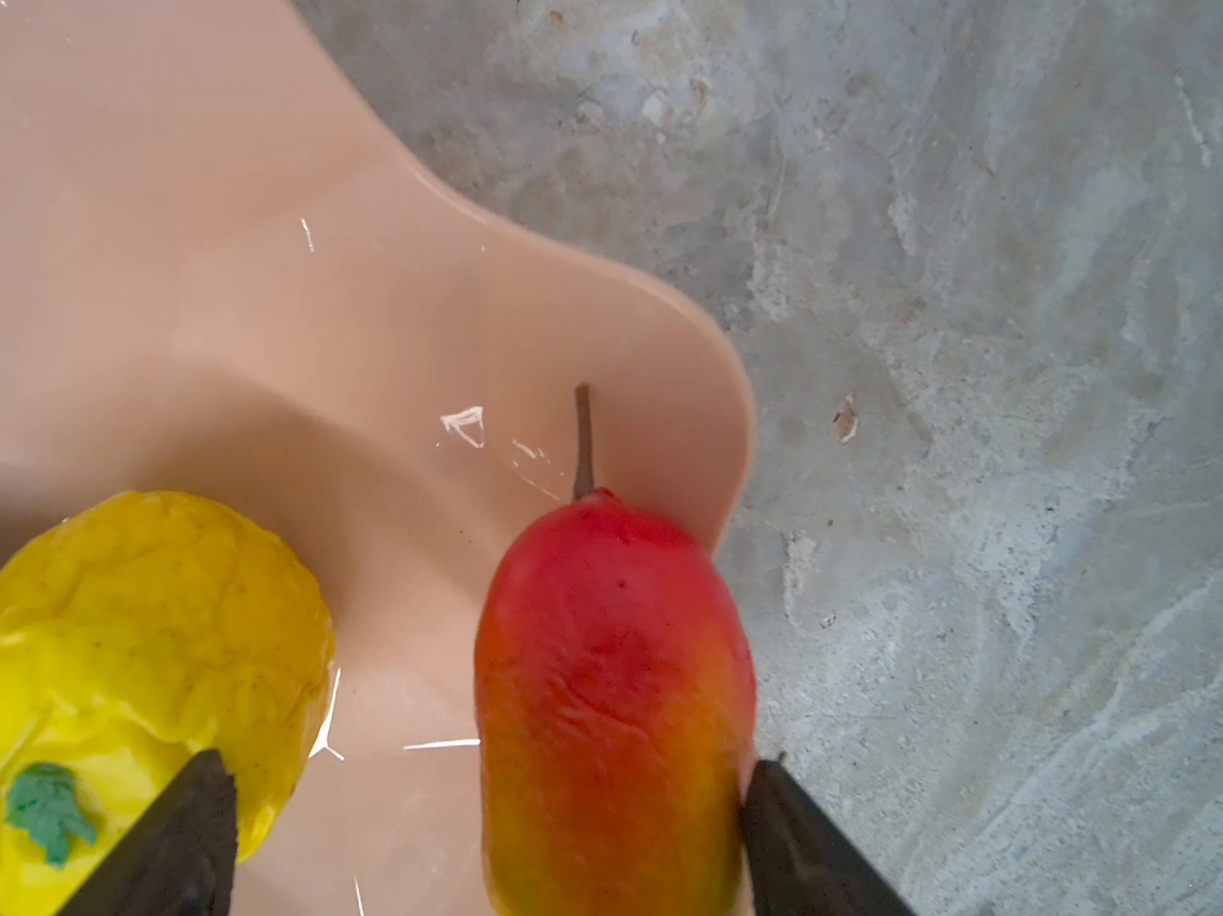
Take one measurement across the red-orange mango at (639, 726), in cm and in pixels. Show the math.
True size ≈ 4.0 cm
Opposite edges: (477, 726), (755, 726)
Size in pixels = 755 − 477 = 278 px
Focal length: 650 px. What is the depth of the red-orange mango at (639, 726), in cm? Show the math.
Depth = focal length × true size / size in pixels = 650 × 4.0 / 278 = 9.4 cm
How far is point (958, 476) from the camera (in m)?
0.189
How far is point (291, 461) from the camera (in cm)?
14.7
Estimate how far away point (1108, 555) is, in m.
0.201
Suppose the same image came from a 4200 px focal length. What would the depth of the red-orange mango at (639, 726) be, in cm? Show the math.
Depth = focal length × true size / size in pixels = 4200 × 4.0 / 278 = 60.4 cm
